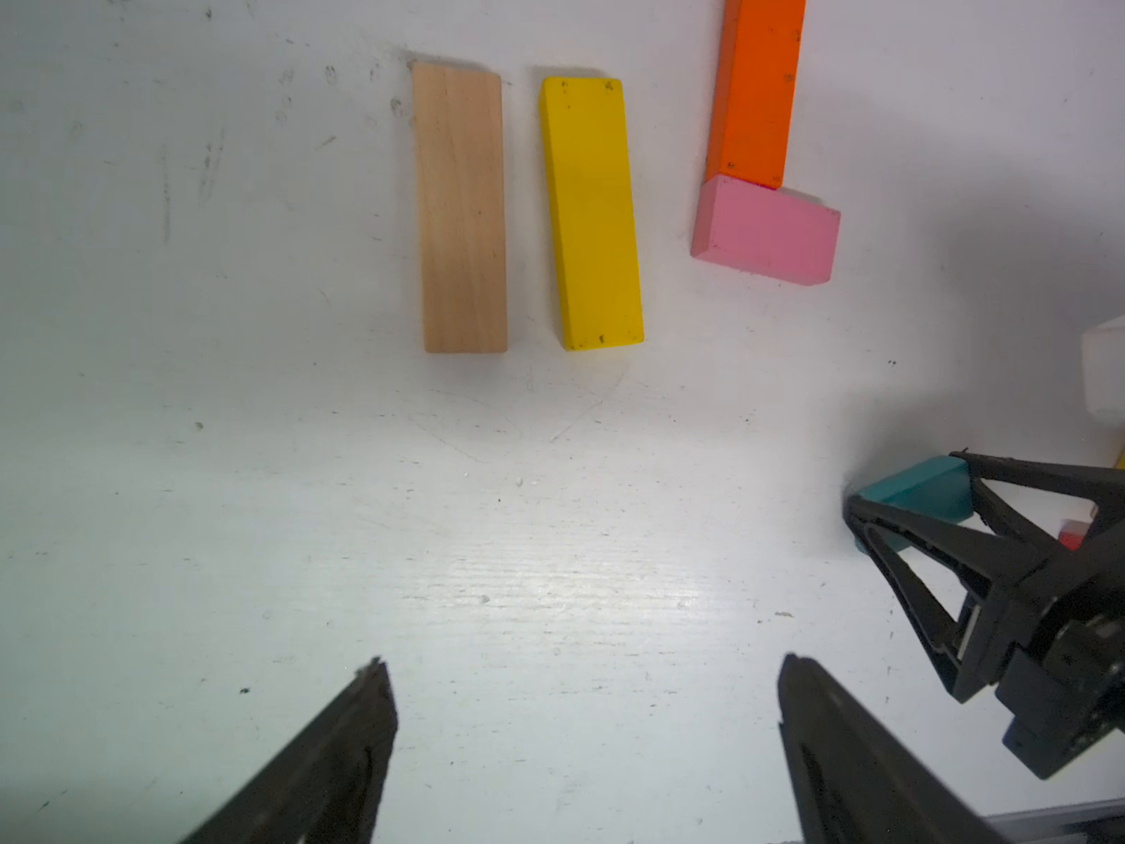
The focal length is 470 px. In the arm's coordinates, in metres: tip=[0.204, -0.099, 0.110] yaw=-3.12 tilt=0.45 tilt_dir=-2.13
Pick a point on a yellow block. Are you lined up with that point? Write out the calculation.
Yellow block: pixel (591, 211)
Going straight down, the gripper lands at: (534, 525)
Offset right in the image ≈ 0.021 m
Offset up in the image ≈ 0.113 m
Image right, in the arm's axes = (cos(yaw), sin(yaw)) = (cos(-3.12), sin(-3.12)) = (-1.000, -0.022)
Image up, in the arm's axes = (-sin(yaw), cos(yaw)) = (0.022, -1.000)
Move = offset right × image right + offset up × image up = 0.021 × (-1.000, -0.022) + 0.113 × (0.022, -1.000) = (-0.019, -0.113) m
Goal = tip + move = (0.204, -0.099) + (-0.019, -0.113) = (0.185, -0.212) m
Distance to move = √((-0.019)² + (-0.113)²) = 0.115 m
Lined up (within 0.02 m)? 0.115 ≥ 0.02, so no
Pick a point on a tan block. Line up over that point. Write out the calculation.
Tan block: pixel (464, 209)
Going straight down, the gripper lands at: (534, 525)
Offset right in the image ≈ -0.024 m
Offset up in the image ≈ 0.112 m
Image right, in the arm's axes = (cos(yaw), sin(yaw)) = (cos(-3.12), sin(-3.12)) = (-1.000, -0.022)
Image up, in the arm's axes = (-sin(yaw), cos(yaw)) = (0.022, -1.000)
Move = offset right × image right + offset up × image up = -0.024 × (-1.000, -0.022) + 0.112 × (0.022, -1.000) = (0.026, -0.111) m
Goal = tip + move = (0.204, -0.099) + (0.026, -0.111) = (0.230, -0.210) m
Distance to move = √(0.026² + (-0.111)²) = 0.114 m
Lined up before moving (within 0.02 m)? 0.114 ≥ 0.02, so no
